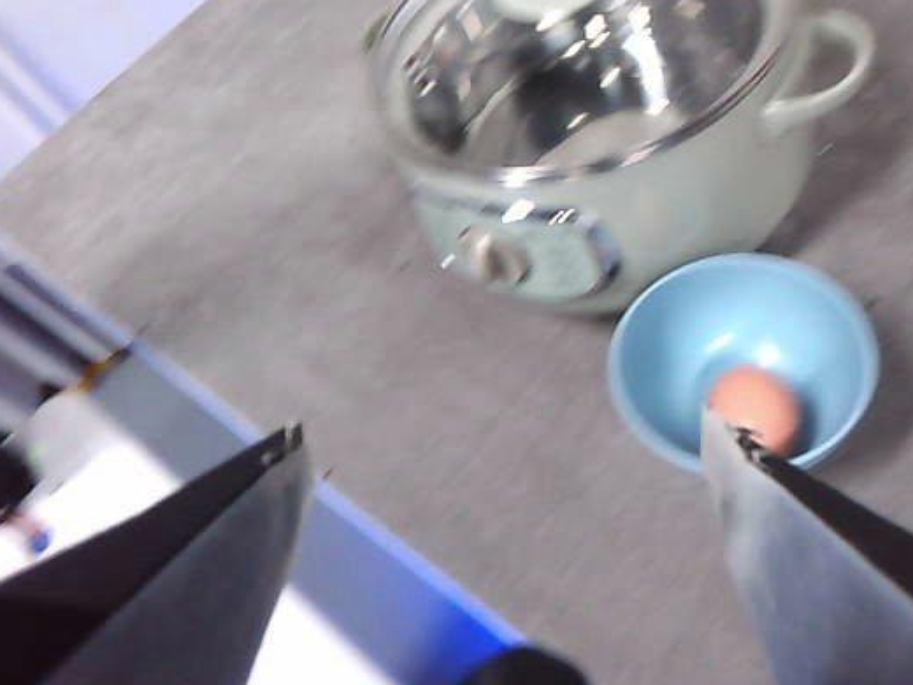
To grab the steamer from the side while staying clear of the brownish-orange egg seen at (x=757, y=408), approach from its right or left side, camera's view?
Left.
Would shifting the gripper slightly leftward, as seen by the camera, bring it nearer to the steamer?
No.
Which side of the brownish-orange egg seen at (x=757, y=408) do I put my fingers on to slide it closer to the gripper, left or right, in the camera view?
Right.
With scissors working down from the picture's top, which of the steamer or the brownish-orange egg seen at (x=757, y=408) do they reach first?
The steamer.
